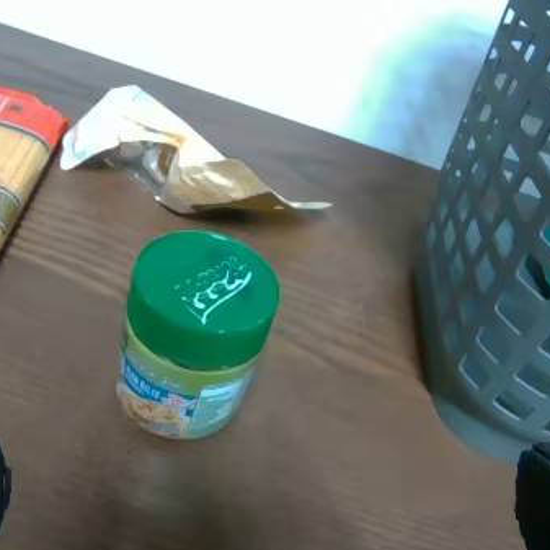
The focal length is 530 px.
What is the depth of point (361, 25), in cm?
53.9
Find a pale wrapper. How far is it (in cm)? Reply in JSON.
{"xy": [129, 131], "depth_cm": 40.7}
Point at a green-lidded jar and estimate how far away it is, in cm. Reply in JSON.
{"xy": [204, 286], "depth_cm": 22.7}
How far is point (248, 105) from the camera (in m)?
0.61
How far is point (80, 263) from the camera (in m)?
0.34
